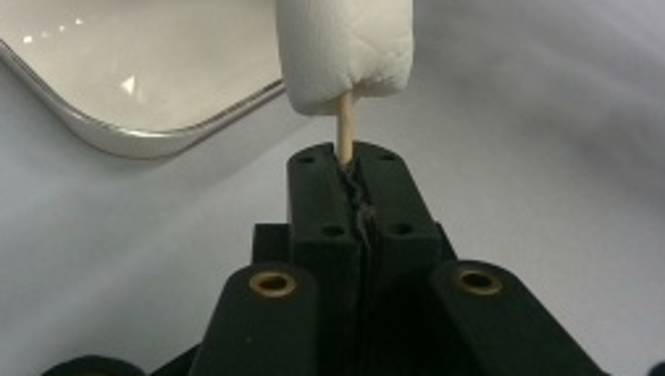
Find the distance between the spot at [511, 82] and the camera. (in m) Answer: 0.262m
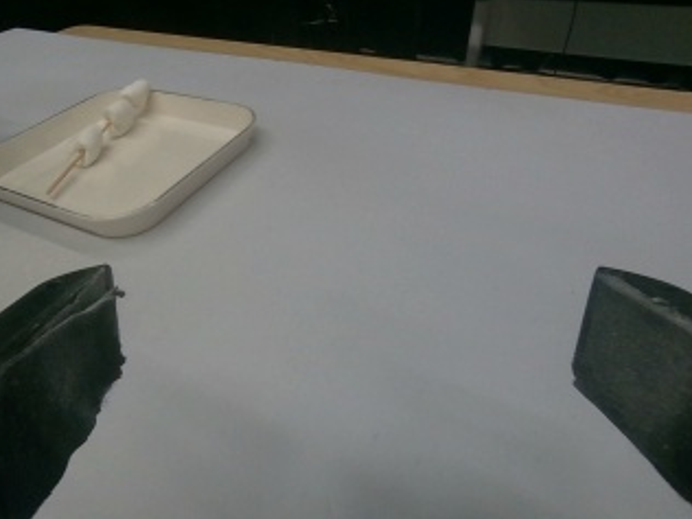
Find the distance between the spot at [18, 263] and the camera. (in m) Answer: 0.237m
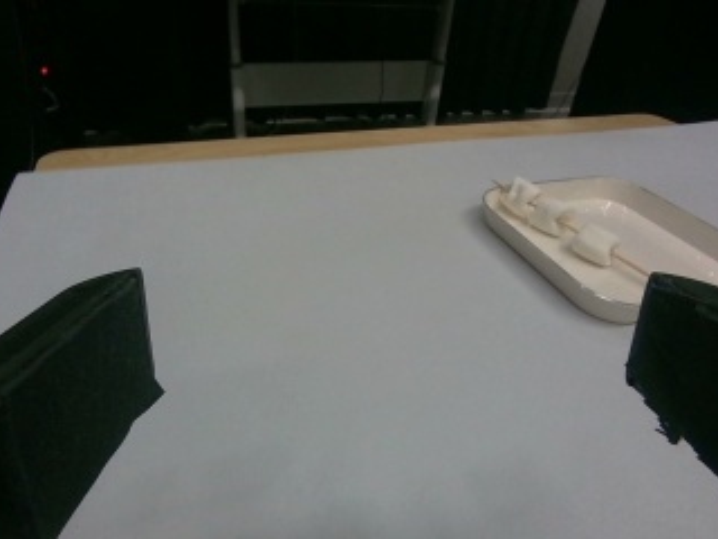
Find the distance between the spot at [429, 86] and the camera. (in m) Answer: 1.877m
